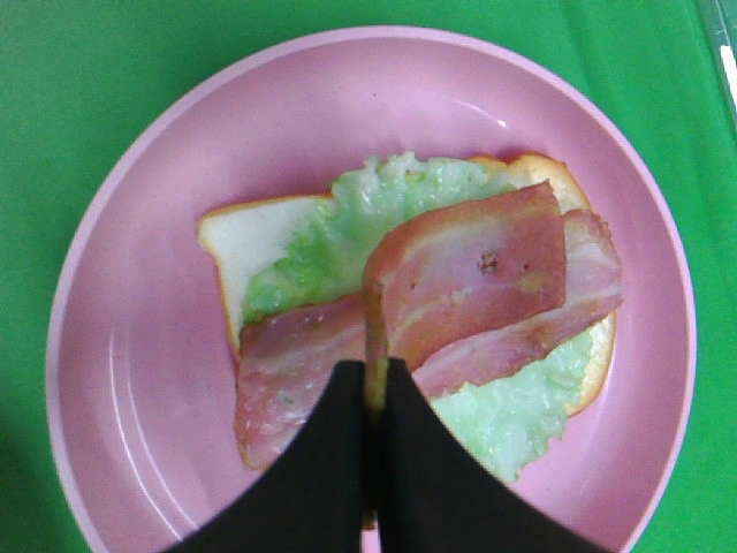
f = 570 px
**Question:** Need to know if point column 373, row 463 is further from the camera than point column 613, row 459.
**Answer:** no

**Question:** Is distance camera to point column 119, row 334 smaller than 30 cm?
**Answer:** yes

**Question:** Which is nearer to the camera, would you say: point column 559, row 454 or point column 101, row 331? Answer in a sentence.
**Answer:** That's point column 101, row 331.

